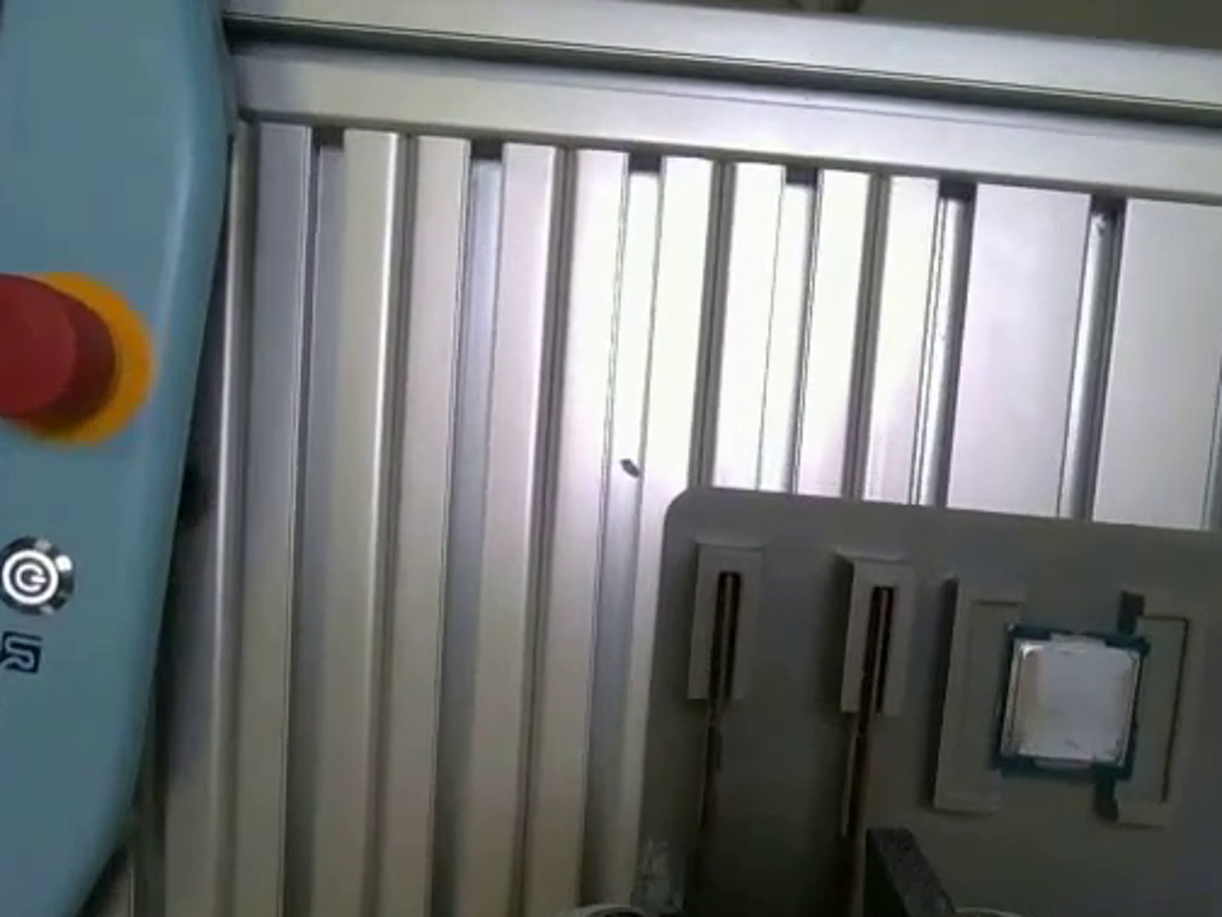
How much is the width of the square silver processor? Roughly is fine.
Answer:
approx. 3 cm
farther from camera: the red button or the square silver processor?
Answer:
the square silver processor
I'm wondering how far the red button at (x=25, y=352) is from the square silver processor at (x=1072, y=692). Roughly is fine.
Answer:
approx. 24 cm
